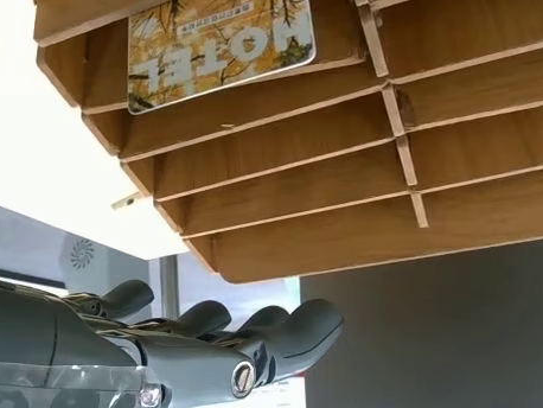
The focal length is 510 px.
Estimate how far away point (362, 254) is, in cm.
22.0
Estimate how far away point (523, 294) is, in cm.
22.4
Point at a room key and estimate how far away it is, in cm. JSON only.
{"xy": [223, 32], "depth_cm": 13.9}
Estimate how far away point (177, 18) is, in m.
0.148
